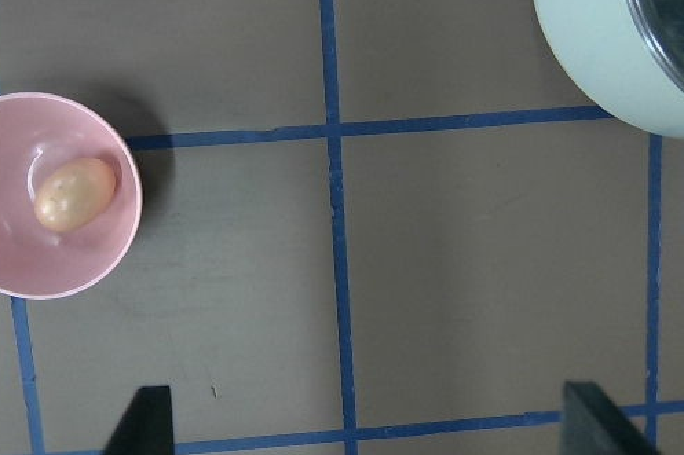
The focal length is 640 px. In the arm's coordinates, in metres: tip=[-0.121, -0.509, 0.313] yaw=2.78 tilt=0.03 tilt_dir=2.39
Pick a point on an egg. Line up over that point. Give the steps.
Egg: pixel (76, 195)
Going straight down, the gripper lands at: (317, 199)
Gap right in the picture: about -0.169 m
Gap up in the picture: about 0.008 m
Picture right, in the arm's axes = (cos(yaw), sin(yaw)) = (cos(2.78), sin(2.78)) = (-0.935, 0.354)
Picture up, in the arm's axes = (-sin(yaw), cos(yaw)) = (-0.354, -0.935)
Move = gap right * picture right + gap up * picture up = -0.169 * (-0.935, 0.354) + 0.008 * (-0.354, -0.935) = (0.155, -0.067) m
Target = tip + move = (-0.121, -0.509) + (0.155, -0.067) = (0.034, -0.576) m
Length of the move = sqrt(0.155^2 + (-0.067)^2) = 0.169 m
Lined up before moving (within 0.02 m)? 0.169 >= 0.02, so no
